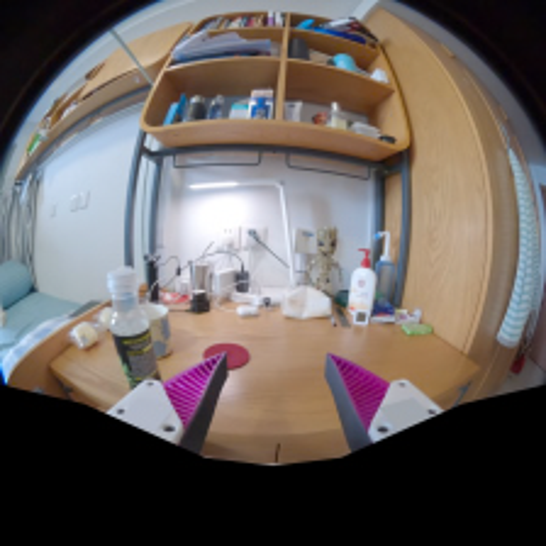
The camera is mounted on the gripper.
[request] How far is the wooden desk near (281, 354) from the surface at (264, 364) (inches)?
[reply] My estimate is 1.9 inches.
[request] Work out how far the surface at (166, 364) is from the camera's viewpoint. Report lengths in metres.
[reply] That's 0.318 metres.
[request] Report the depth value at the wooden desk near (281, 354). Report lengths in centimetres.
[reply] 39.1 centimetres.
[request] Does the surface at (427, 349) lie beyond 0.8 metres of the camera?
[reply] no
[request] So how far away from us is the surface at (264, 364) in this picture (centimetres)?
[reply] The camera is 35.6 centimetres from the surface at (264, 364).
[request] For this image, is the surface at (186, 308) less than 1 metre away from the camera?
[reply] yes
